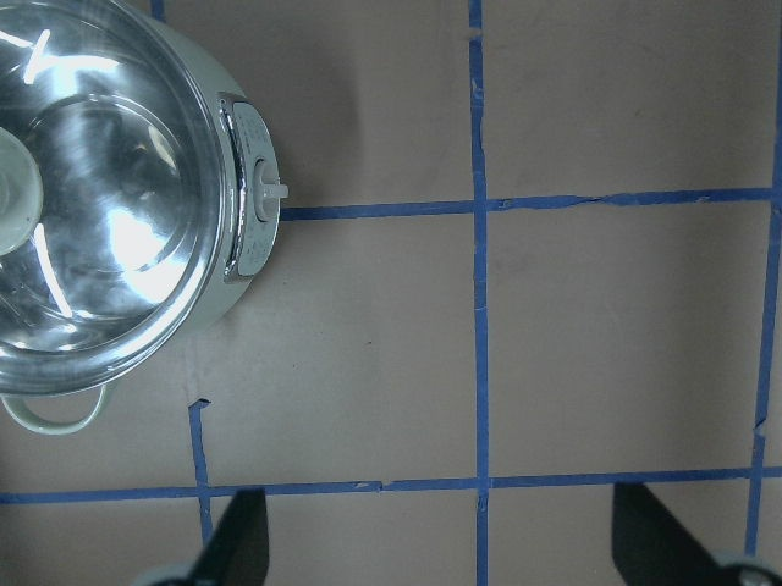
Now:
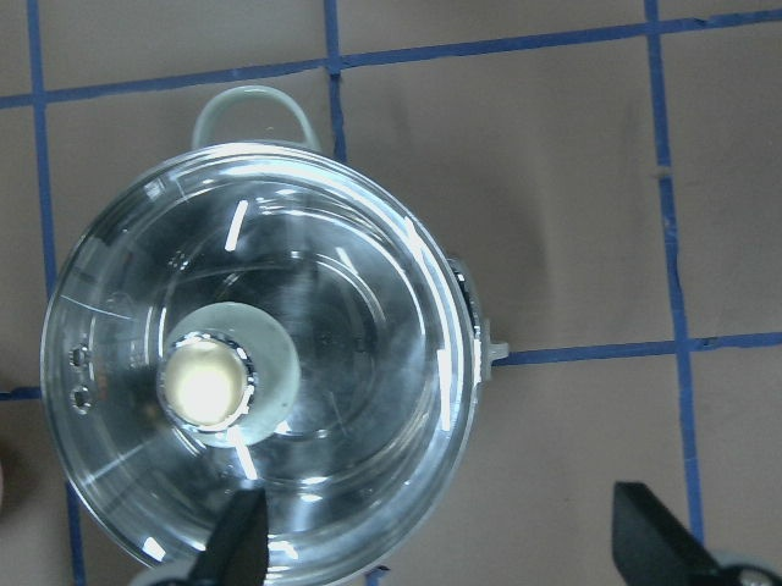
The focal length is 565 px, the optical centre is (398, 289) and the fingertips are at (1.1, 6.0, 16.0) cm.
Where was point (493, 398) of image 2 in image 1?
[305, 251]
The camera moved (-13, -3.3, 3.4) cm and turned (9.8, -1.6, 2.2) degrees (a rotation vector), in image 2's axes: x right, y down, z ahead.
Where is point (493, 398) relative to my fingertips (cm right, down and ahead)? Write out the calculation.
Match in image 1: (305, 251)
Lens distortion: small
Corrected for the turn = (305, 251) rotated by (-9.8, 1.6, -2.2) degrees = (321, 351)
Disparity in x = 321 - 493 = -172 px
Pixels from centre = 321 - 398 = -77 px
Depth = (focal length × move right - pixels from centre × move ahead) / disparity = (565 × (-13) - (-77) × 3.4) / (-172) = (-7345 - (-261.8)) / (-172) = -7083.2 / (-172) = 41.2 cm
Right of the camera = (x - centre x) × depth / focal length = (493 - 398) × 41.2 / 565 = 6.9 cm
Down from the camera = (y - centre y) × depth / focal length = (398 - 289) × 41.2 / 565 = 7.9 cm
From the fingertips = (right, down, depth) - fingertips = (6.9, 7.9, 41.2) - (1.1, 6.0, 16.0) = (5.8, 1.9, 25.2) cm
Would the fingertips close on that exact spot? no
